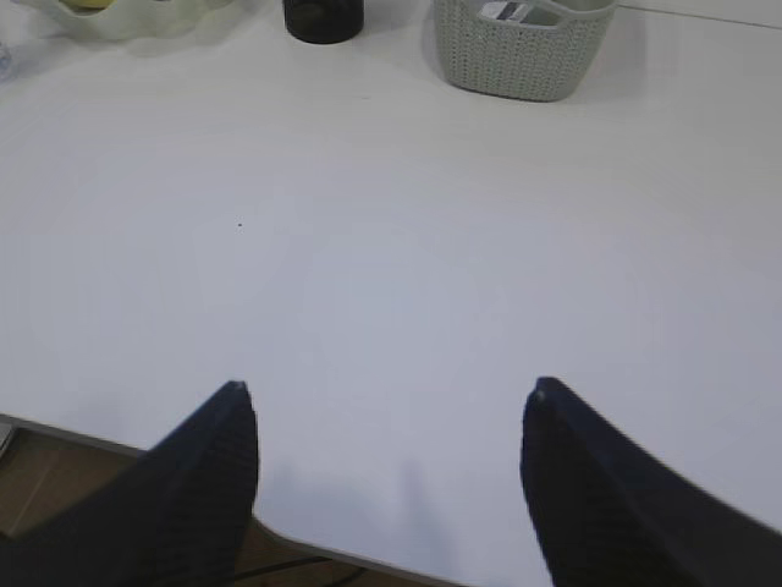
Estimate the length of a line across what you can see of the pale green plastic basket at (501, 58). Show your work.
Physical size ≈ 13.3 cm
Edges: (438, 50), (596, 50)
Size in the image = 596 − 438 = 158 px
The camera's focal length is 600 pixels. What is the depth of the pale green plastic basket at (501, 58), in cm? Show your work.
Depth = focal length × physical size / size in the image = 600 × 13.3 / 158 = 50.5 cm
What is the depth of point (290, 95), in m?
0.537
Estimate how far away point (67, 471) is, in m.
1.044
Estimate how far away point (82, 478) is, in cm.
103.7
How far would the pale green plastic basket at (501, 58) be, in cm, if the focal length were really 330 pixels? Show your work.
Depth = focal length × physical size / size in the image = 330 × 13.3 / 158 = 27.8 cm
